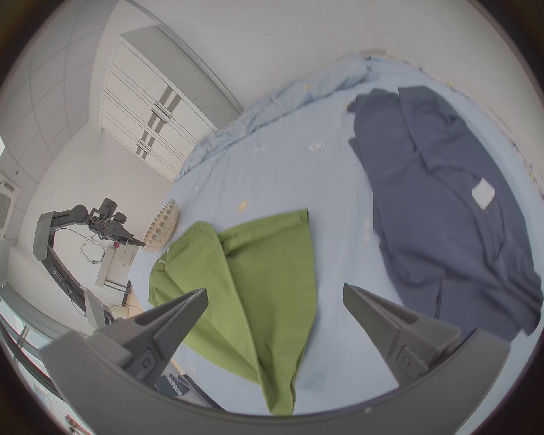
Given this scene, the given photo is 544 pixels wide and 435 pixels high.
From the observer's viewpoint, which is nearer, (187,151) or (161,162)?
(187,151)

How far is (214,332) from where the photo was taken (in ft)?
0.672

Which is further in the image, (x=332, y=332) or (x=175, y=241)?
(x=175, y=241)

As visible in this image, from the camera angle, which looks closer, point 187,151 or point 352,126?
point 352,126

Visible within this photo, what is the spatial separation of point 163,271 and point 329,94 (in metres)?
0.853

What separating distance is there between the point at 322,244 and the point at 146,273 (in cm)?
82.3

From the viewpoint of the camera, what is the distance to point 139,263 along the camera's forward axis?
0.739 meters

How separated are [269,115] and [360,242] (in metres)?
0.661

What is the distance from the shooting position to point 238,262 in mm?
266

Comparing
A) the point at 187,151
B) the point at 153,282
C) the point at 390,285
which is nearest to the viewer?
the point at 390,285

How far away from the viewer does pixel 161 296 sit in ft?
0.976

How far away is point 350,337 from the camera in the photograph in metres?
0.129

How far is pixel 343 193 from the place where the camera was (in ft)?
0.760

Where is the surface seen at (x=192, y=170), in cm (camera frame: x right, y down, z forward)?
(-59.8, -36.2, 100.5)

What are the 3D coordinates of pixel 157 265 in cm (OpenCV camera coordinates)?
(-36.5, 15.2, 38.5)

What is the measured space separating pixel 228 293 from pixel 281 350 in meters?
0.113

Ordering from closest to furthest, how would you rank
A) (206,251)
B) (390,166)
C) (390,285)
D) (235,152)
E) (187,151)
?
1. (390,285)
2. (390,166)
3. (206,251)
4. (235,152)
5. (187,151)

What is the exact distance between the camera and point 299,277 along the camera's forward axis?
19.4 cm

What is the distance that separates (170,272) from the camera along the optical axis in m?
0.314

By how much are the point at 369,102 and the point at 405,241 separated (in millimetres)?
354

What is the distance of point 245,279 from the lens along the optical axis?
9.50 inches

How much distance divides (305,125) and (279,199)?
28.9 cm

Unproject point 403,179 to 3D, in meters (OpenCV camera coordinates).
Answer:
(0.200, -0.058, 0.171)
